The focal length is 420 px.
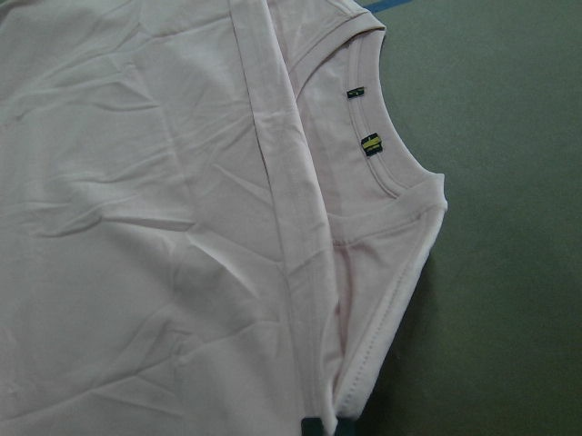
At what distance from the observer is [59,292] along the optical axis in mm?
314

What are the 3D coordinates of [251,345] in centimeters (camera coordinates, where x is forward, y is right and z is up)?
(26.9, -2.6, -8.3)

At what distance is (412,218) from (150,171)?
0.204 m

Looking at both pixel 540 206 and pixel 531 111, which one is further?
pixel 531 111

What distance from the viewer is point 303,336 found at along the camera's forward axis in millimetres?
258

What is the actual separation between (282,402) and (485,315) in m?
0.127

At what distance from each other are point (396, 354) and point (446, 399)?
32 millimetres

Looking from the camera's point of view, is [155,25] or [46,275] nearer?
[46,275]

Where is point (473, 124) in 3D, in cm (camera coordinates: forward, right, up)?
(27.0, 11.6, 5.9)

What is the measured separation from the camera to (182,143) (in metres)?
0.337

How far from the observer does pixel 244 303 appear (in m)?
0.277

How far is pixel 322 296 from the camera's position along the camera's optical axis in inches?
10.23

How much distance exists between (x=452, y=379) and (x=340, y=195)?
0.135 metres

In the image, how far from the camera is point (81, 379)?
284mm

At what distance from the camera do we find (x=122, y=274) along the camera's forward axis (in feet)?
0.999

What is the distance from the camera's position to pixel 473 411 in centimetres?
21.3

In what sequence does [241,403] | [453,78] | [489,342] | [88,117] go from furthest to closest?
[88,117]
[453,78]
[241,403]
[489,342]

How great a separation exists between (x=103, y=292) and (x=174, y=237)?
0.212 feet

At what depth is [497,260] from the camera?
23.7 cm

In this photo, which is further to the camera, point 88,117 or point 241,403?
point 88,117

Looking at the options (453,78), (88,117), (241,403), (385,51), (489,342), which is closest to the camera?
(489,342)

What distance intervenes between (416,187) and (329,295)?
0.297ft

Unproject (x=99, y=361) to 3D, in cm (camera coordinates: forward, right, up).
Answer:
(28.4, -13.0, -9.9)
